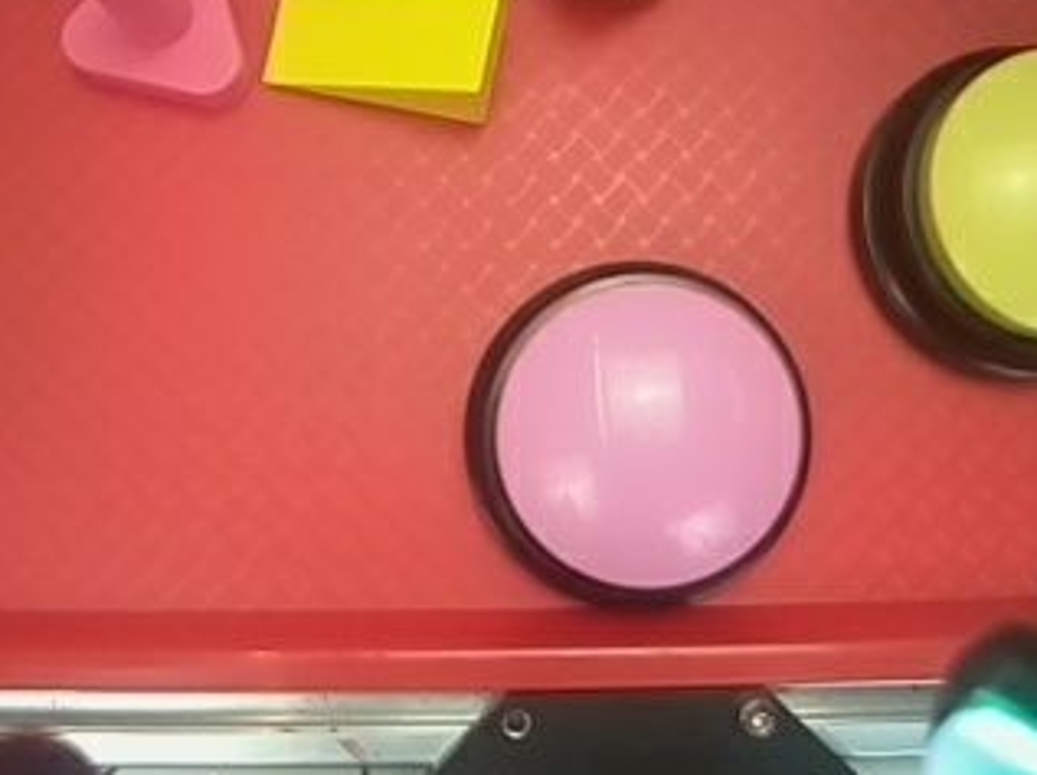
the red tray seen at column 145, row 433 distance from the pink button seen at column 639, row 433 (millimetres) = 132
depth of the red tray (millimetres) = 284
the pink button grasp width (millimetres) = 80
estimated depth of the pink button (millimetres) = 250
